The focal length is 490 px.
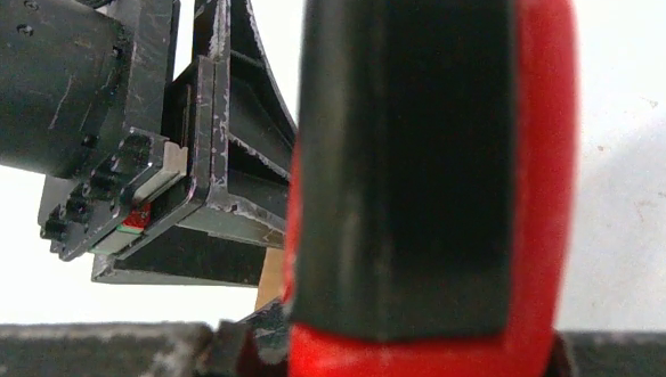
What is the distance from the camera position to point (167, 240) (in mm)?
199

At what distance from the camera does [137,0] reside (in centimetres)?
16.2

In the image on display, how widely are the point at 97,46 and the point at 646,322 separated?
0.323 m

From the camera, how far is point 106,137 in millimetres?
150

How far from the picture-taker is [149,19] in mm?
158

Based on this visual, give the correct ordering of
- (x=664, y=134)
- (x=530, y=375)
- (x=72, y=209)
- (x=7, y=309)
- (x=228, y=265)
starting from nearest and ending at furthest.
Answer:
(x=530, y=375)
(x=72, y=209)
(x=228, y=265)
(x=7, y=309)
(x=664, y=134)

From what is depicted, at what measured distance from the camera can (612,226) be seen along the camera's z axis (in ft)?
1.056

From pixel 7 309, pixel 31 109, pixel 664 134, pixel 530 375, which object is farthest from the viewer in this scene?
pixel 664 134

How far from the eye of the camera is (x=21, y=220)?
0.363 meters

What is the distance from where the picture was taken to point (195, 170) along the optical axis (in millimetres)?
142

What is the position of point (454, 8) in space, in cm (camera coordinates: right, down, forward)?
(1.0, -1.5, 4.0)

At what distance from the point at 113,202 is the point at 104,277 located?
6.4 cm

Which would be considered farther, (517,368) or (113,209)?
(113,209)

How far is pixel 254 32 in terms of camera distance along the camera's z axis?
183 mm

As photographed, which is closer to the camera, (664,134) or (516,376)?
(516,376)

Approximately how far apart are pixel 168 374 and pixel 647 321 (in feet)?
1.088

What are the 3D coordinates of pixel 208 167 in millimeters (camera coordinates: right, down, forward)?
(-35, -6, 144)

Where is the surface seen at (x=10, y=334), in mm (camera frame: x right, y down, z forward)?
(-26, 12, 43)

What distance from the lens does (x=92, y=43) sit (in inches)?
5.92

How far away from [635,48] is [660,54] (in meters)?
0.022

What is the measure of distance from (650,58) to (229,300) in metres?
0.399

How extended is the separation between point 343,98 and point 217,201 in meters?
0.108

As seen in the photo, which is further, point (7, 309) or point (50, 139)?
point (7, 309)
